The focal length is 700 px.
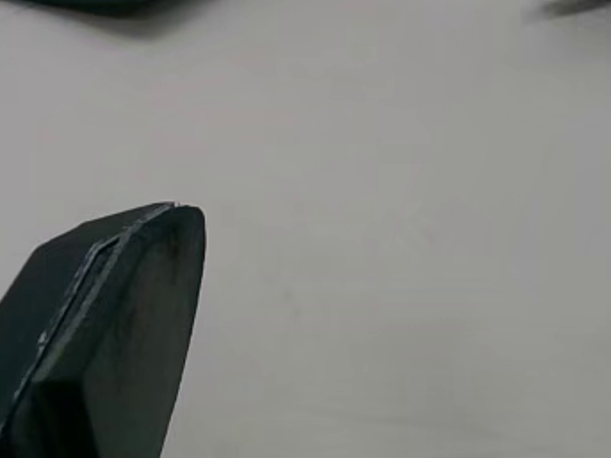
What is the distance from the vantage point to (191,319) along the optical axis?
0.321 feet

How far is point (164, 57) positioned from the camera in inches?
9.81

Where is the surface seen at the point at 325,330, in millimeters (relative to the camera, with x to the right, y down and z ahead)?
(4, 23, 160)

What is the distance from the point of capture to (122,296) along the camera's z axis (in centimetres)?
6.9

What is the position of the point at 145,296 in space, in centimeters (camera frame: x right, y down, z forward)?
(-1.7, 0.7, 7.6)

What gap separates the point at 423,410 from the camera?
0.476 feet

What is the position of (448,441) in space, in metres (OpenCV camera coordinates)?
(0.028, 0.043, 0.140)

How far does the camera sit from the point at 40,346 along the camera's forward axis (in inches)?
2.49

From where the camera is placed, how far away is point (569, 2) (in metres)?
0.270

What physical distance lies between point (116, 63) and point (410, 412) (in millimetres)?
163

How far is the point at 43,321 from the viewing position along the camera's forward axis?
0.216ft

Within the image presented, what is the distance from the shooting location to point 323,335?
0.159 meters

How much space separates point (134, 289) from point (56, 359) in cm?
1.2

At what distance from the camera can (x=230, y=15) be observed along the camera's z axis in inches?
10.61

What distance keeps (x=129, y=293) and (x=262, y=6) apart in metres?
0.223

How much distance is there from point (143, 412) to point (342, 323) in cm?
9.1
